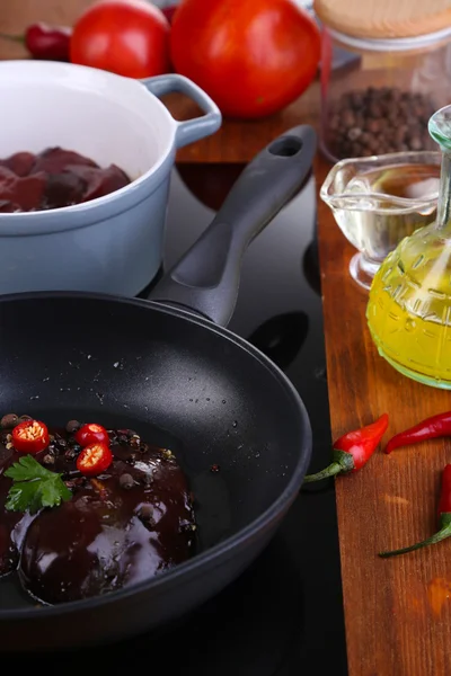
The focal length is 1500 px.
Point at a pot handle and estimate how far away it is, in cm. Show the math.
Location: (237, 229)
Edge pixels: (185, 308), (309, 127)
Size in pixels = sqrt((309 - 185)**2 + (308 - 127)**2) = 219 px
Physical size ~ 12.8 cm
Distance from the camera = focal length * physical size / size in pixels = 1500 * 12.8 / 219 = 87.7 cm
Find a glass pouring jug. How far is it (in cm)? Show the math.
Location: (381, 203)
Edge pixels: (350, 272), (418, 151)
Size in pixels = sqrt((418 - 350)**2 + (272 - 151)**2) = 139 px
Physical size ~ 8.6 cm
Distance from the camera = focal length * physical size / size in pixels = 1500 * 8.6 / 139 = 92.8 cm
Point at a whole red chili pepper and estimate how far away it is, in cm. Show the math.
Location: (353, 450)
Edge pixels: (306, 482), (387, 420)
Size in pixels = sqrt((387 - 306)**2 + (482 - 420)**2) = 102 px
Physical size ~ 5.5 cm
Distance from the camera = focal length * physical size / size in pixels = 1500 * 5.5 / 102 = 80.9 cm
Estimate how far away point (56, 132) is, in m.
0.98
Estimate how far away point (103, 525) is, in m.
0.71
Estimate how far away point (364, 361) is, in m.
0.88
